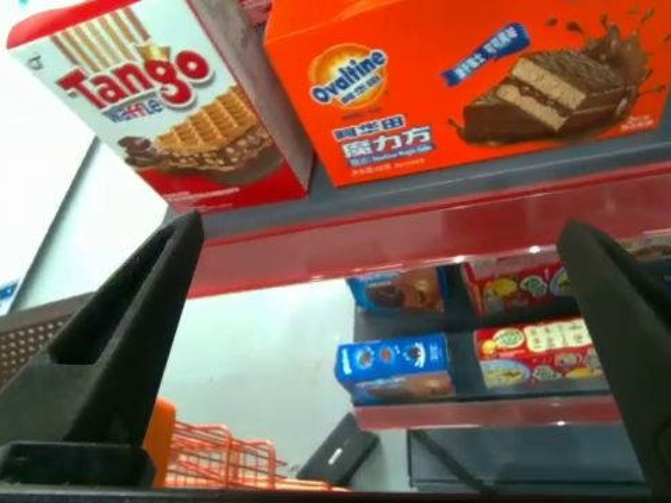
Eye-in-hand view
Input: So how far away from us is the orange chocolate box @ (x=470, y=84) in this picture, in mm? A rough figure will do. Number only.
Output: 211
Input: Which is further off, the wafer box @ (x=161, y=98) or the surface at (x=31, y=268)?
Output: surface at (x=31, y=268)
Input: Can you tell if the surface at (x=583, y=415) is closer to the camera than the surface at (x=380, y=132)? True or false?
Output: False
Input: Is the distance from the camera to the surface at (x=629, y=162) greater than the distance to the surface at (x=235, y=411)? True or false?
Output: False
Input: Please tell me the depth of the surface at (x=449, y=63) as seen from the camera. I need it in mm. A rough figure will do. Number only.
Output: 202
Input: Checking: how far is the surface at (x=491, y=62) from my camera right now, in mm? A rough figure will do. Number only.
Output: 201
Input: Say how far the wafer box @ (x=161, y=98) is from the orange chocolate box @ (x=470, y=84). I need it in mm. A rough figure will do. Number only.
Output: 145
